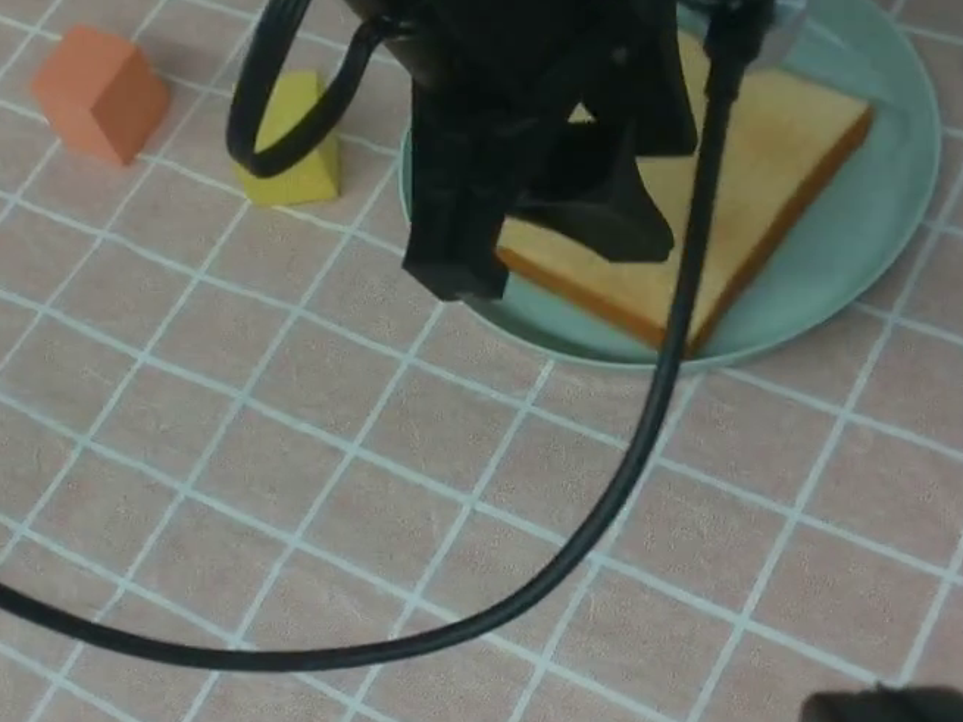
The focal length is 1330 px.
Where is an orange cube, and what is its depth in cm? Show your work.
Location: (100, 94)
Opposite edges: (47, 57), (152, 132)
Size in the image = √((152 - 47)² + (132 - 57)²) = 129 px
Actual size ≈ 5.0 cm
Depth = focal length × actual size / size in the image = 1330 × 5.0 / 129 = 51.6 cm
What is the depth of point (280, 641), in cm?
44.4
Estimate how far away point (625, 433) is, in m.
0.450
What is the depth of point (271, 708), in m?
0.435
